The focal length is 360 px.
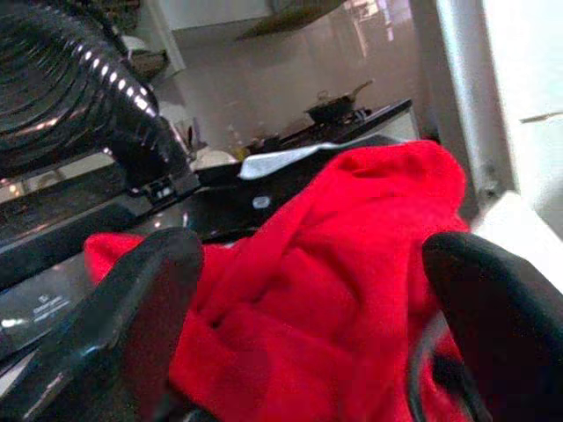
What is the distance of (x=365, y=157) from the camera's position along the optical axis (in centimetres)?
27.4

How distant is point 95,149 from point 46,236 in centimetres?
13.6

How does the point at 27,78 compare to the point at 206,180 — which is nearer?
the point at 27,78

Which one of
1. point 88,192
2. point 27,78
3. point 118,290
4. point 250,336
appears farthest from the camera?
point 88,192

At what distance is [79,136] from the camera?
0.479 meters

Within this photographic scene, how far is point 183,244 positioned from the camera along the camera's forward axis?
90 mm

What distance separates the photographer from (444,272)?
9.4 centimetres

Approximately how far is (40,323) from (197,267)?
47.3 centimetres

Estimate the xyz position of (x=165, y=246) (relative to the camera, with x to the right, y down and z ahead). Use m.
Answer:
(-0.027, 0.008, 0.083)

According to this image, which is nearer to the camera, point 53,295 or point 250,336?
point 250,336

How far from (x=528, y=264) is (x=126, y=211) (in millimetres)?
569

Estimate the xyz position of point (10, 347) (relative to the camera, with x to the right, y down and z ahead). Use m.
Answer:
(-0.333, 0.167, 0.431)

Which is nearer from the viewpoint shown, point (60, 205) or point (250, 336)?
point (250, 336)

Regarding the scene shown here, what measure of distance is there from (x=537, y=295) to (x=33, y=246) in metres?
0.557

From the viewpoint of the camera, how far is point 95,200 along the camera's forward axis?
0.549 m

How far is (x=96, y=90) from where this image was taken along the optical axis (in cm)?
48.5

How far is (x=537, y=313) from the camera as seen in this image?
6.3 centimetres

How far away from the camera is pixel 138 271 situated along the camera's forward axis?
0.072m

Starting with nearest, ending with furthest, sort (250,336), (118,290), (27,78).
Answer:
(118,290) → (250,336) → (27,78)

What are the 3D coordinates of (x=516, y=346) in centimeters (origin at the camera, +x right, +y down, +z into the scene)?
(4.4, 2.6, 6.8)

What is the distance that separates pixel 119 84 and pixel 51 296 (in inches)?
11.91

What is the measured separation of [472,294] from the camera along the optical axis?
0.082m
